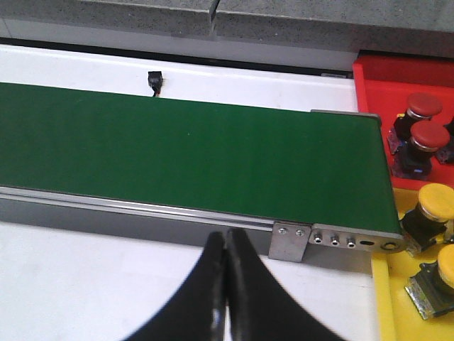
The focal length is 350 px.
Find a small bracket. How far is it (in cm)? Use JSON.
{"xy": [289, 237], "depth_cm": 32.3}
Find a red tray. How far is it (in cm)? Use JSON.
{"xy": [385, 79], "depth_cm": 54.2}
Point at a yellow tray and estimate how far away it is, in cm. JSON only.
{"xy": [401, 321], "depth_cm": 31.9}
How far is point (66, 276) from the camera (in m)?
0.352
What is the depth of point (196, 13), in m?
0.505
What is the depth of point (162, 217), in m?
0.327
